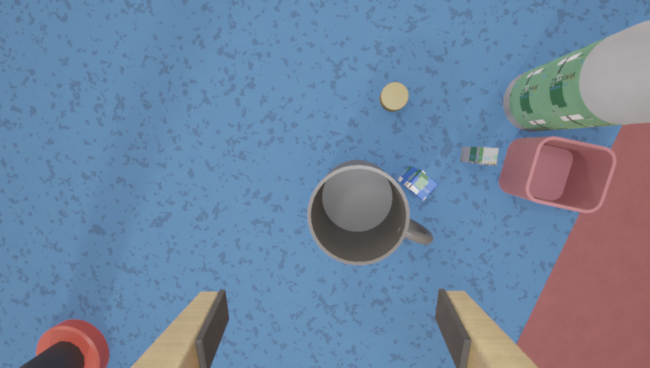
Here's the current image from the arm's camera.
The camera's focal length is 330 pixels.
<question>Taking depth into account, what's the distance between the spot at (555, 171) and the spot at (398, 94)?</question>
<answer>20 cm.</answer>
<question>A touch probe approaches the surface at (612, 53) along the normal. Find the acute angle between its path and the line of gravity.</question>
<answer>65 degrees.</answer>
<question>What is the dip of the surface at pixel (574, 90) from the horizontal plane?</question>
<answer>90 degrees.</answer>
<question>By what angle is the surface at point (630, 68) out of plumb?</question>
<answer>26 degrees.</answer>
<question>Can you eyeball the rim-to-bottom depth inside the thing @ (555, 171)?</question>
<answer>6 cm.</answer>
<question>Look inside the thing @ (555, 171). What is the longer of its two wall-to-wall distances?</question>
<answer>7 cm.</answer>
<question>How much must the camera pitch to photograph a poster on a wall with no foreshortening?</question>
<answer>82 degrees.</answer>
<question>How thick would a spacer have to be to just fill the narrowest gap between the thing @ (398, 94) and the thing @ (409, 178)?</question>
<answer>6 cm.</answer>
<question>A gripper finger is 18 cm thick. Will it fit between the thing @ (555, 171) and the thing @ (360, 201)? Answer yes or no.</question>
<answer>No.</answer>
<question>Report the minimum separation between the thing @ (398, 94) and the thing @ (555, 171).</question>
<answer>13 cm.</answer>
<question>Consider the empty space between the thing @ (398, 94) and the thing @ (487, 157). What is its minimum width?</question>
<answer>8 cm.</answer>
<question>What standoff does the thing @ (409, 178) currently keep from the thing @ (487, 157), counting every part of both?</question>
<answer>4 cm.</answer>
